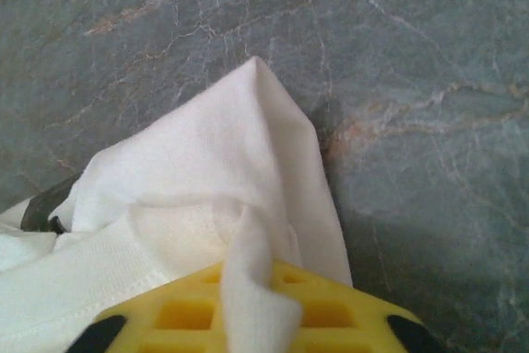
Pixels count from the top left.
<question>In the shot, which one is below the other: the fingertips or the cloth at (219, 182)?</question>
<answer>In the shot, the fingertips are below the cloth at (219, 182).</answer>
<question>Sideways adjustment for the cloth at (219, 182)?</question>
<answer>That's 1.0 cm to the left.</answer>
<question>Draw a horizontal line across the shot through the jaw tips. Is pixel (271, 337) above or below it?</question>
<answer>In the shot, pixel (271, 337) is below the jaw tips.</answer>
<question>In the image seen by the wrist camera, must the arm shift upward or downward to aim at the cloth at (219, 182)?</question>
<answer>The gripper should go up.</answer>
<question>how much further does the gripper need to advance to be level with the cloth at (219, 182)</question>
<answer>It's 1.5 cm.</answer>
